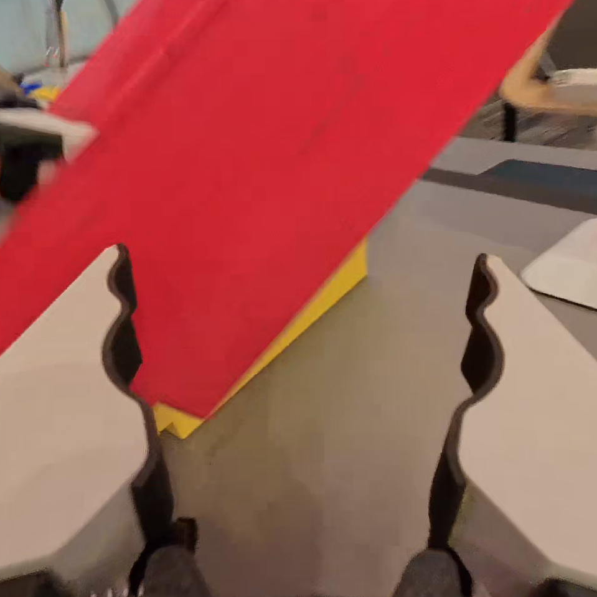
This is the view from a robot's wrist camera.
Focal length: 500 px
Estimate depth: the grey desk at (349, 462). Use metres.
The camera's distance to the grey desk at (349, 462) comes out to 0.343 meters.

Of the spot at pixel (393, 413) and the spot at pixel (523, 203), which has the smaller depth?
Weighing the spot at pixel (393, 413) against the spot at pixel (523, 203) for camera distance, the nearer is the spot at pixel (393, 413).

Quick sanity check: the spot at pixel (440, 306) more than 0.3 meters out from the camera? Answer yes or no.
yes

Give me the depth of the spot at pixel (216, 319). Use metres.
The spot at pixel (216, 319) sits 0.181 meters from the camera.

Distance of the spot at pixel (587, 362) from the lens in metres?
Along the camera's viewing axis, the spot at pixel (587, 362) is 0.091 meters out.

Is the camera more than 0.1 meters away from the spot at pixel (253, 253)? Answer yes or no.
yes

From this vantage point, how far off is the spot at pixel (279, 277) in metres?
The camera's distance to the spot at pixel (279, 277) comes out to 0.186 meters.

